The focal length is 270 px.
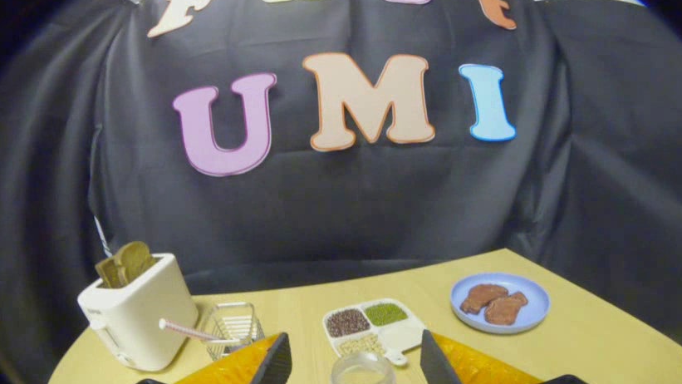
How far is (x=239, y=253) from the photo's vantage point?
65.7cm

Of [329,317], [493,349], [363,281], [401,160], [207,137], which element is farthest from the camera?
[401,160]

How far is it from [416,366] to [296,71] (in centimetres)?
74.8

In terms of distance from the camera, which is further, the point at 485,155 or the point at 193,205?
the point at 485,155

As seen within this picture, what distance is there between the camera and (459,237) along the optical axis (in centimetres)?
75.9

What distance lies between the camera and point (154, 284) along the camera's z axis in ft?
1.029

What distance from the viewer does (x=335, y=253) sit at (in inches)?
27.57

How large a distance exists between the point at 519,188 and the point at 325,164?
0.650 meters

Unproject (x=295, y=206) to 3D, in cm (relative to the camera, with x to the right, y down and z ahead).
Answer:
(-11.3, 3.9, 67.0)

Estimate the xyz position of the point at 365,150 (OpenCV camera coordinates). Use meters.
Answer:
(0.062, -0.121, 0.687)

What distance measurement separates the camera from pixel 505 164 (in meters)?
0.764

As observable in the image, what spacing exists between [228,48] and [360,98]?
402 millimetres

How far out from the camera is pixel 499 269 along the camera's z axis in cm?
55.6

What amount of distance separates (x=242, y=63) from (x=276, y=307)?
0.667 m

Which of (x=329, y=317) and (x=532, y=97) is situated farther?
(x=532, y=97)

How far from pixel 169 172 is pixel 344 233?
49.9cm

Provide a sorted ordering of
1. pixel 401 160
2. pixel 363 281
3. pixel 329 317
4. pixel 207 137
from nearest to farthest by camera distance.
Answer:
1. pixel 329 317
2. pixel 363 281
3. pixel 207 137
4. pixel 401 160

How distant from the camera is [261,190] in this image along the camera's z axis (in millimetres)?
651

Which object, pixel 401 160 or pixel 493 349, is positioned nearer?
pixel 493 349

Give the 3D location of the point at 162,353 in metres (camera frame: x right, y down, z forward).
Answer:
(-0.277, 0.253, 0.267)

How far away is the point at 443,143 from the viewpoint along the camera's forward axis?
72.3 cm

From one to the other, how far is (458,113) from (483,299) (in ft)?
1.935

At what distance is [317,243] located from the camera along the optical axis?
689 mm
